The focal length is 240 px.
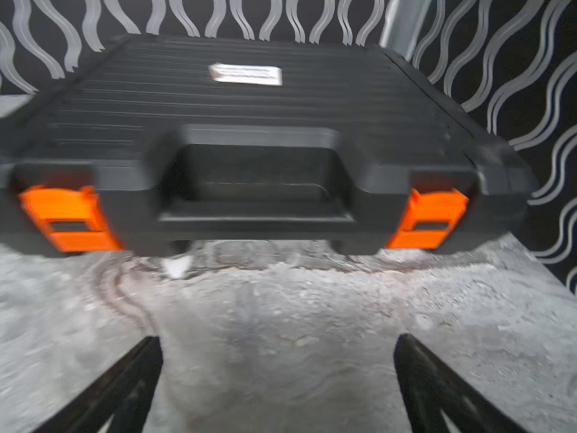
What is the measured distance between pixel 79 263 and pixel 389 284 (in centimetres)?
23.0

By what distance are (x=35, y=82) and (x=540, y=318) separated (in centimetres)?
65.5

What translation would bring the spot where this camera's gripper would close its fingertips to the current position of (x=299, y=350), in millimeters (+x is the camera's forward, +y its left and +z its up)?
(55, -9, -28)

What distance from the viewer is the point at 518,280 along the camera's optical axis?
0.656ft

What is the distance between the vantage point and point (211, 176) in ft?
0.609

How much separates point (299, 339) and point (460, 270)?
14.3cm

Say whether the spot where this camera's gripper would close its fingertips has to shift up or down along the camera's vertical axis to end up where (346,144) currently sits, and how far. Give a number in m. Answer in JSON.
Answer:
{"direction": "up", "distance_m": 0.094}

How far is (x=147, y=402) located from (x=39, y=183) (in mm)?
125

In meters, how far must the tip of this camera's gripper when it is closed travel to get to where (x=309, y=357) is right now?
0.063

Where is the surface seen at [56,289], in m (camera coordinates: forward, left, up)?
(0.159, 0.157, -0.046)

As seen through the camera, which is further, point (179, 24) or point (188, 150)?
point (179, 24)

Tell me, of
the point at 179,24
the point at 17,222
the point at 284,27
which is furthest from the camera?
the point at 284,27

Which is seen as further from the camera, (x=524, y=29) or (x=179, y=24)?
(x=179, y=24)

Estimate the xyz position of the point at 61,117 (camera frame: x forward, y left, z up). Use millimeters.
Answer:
(153, 150, 61)

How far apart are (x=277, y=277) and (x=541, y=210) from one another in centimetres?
24.2

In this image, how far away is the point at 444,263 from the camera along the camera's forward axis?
0.204 metres

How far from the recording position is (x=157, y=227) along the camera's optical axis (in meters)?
0.145

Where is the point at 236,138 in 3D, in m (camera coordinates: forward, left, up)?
(0.166, 0.037, 0.051)

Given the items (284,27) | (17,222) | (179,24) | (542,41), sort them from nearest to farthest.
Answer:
(17,222) → (542,41) → (179,24) → (284,27)

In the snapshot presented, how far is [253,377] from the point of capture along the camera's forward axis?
0.457ft

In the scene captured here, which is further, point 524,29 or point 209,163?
point 524,29

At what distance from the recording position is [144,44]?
0.257 metres

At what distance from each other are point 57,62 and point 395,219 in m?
0.517

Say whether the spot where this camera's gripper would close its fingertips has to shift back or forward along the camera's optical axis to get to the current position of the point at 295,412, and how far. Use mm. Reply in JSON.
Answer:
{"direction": "forward", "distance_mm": 35}

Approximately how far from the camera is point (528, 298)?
7.48 inches

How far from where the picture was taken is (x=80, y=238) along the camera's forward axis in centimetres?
14.8

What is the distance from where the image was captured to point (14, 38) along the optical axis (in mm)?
326
